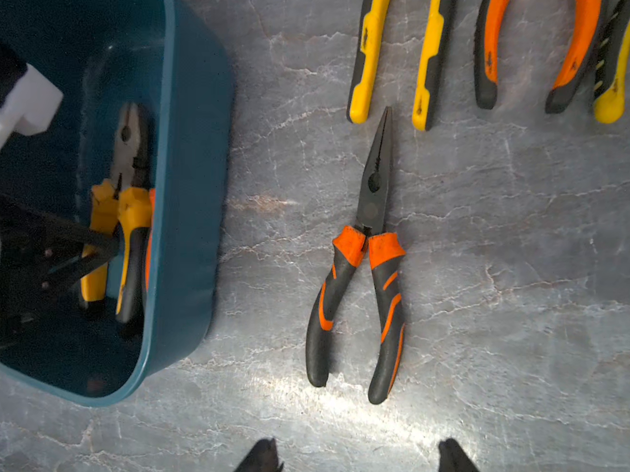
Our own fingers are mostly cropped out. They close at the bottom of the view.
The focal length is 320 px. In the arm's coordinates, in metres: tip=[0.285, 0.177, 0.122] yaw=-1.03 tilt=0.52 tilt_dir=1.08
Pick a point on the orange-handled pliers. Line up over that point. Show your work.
Orange-handled pliers: at (574, 76)
Going straight down, the gripper lands at: (405, 358)
Offset right in the image ≈ 0.083 m
Offset up in the image ≈ 0.140 m
Image right, in the arm's axes = (cos(yaw), sin(yaw)) = (cos(-1.03), sin(-1.03)) = (0.515, -0.857)
Image up, in the arm's axes = (-sin(yaw), cos(yaw)) = (0.857, 0.515)
Move = offset right * image right + offset up * image up = 0.083 * (0.515, -0.857) + 0.140 * (0.857, 0.515) = (0.163, 0.001) m
Goal = tip + move = (0.285, 0.177) + (0.163, 0.001) = (0.448, 0.178) m
Length of the move = sqrt(0.163^2 + 0.001^2) = 0.163 m
Already lined up (within 0.02 m)? 0.163 >= 0.02, so no
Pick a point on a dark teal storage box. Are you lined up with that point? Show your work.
Dark teal storage box: at (129, 48)
Going straight down, the gripper lands at: (405, 358)
Offset right in the image ≈ -0.213 m
Offset up in the image ≈ 0.211 m
Image right, in the arm's axes = (cos(yaw), sin(yaw)) = (cos(-1.03), sin(-1.03)) = (0.515, -0.857)
Image up, in the arm's axes = (-sin(yaw), cos(yaw)) = (0.857, 0.515)
Move = offset right * image right + offset up * image up = -0.213 * (0.515, -0.857) + 0.211 * (0.857, 0.515) = (0.071, 0.291) m
Goal = tip + move = (0.285, 0.177) + (0.071, 0.291) = (0.356, 0.468) m
Length of the move = sqrt(0.071^2 + 0.291^2) = 0.300 m
Lined up (within 0.02 m)? 0.300 >= 0.02, so no
